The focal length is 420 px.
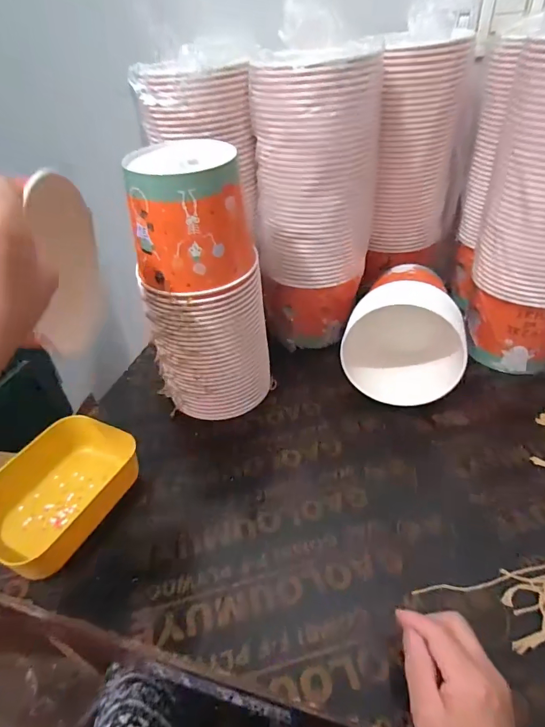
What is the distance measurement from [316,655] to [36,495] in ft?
1.29

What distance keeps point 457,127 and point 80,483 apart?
0.78m

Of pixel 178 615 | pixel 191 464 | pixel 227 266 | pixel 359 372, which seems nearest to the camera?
pixel 178 615

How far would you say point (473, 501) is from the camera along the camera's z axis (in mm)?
511

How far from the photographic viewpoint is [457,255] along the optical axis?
818 mm

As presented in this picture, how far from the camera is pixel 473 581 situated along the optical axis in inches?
17.16

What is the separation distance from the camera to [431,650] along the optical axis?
338 mm

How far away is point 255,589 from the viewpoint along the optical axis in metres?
0.44

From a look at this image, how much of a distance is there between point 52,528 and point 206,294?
0.35 m

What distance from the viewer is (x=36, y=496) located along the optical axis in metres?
0.54

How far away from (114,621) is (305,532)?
22.4 centimetres

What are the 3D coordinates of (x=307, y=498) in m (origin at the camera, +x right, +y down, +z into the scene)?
(0.042, 0.168, 0.523)

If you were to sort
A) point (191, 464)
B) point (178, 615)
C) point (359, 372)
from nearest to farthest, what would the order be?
1. point (178, 615)
2. point (191, 464)
3. point (359, 372)

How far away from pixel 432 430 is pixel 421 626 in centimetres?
29.0

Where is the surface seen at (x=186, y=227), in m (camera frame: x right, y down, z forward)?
(-0.097, -0.150, 0.458)

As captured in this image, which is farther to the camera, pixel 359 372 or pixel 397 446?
pixel 359 372

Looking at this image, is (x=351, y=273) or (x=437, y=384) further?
(x=351, y=273)

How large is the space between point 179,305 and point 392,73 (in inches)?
17.12

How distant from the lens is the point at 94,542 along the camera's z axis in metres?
0.49

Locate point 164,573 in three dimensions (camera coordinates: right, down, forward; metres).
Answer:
(-0.121, 0.232, 0.458)

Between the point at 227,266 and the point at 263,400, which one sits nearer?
the point at 227,266

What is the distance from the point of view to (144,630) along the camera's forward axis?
0.42 m

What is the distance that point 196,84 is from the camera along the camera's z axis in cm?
53.3
